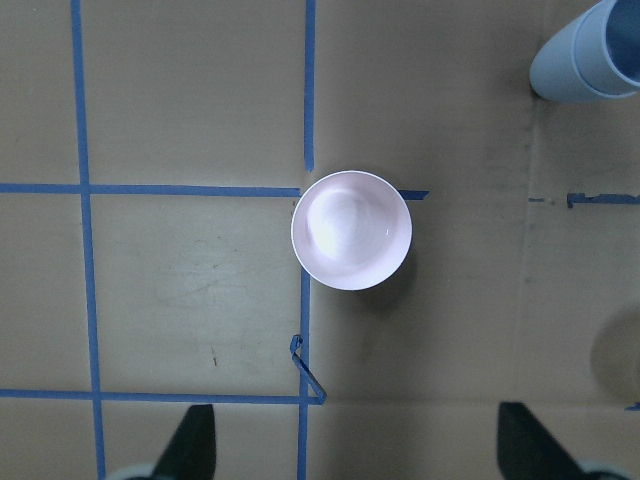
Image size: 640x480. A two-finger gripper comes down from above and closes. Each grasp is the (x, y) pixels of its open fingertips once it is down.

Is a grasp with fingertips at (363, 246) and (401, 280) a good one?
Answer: Yes

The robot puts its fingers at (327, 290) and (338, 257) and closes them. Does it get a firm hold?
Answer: Yes

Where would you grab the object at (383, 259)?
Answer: [[365, 221], [413, 204]]

